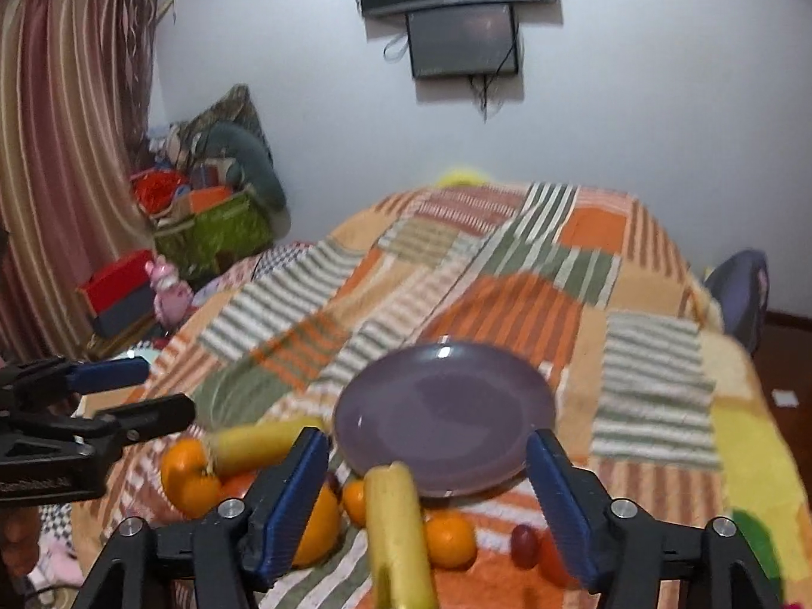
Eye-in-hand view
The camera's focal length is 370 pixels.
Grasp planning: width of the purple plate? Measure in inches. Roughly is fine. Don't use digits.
seven inches

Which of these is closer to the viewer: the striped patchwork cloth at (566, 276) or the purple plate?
the purple plate

